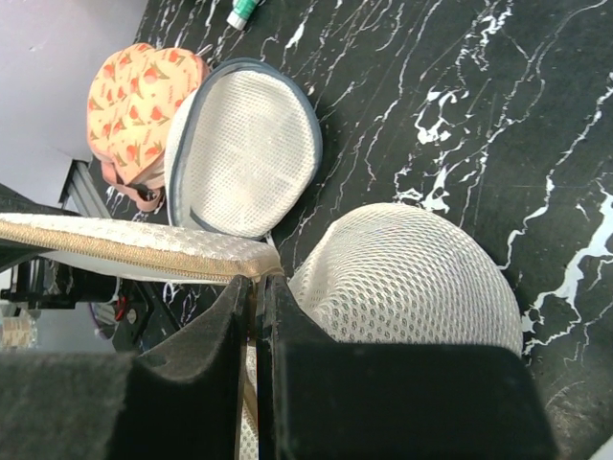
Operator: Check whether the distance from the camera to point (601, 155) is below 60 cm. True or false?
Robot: true
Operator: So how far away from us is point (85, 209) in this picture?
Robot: about 72.2 cm
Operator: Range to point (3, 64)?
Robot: about 61.5 cm
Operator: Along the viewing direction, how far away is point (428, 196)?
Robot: about 30.6 cm
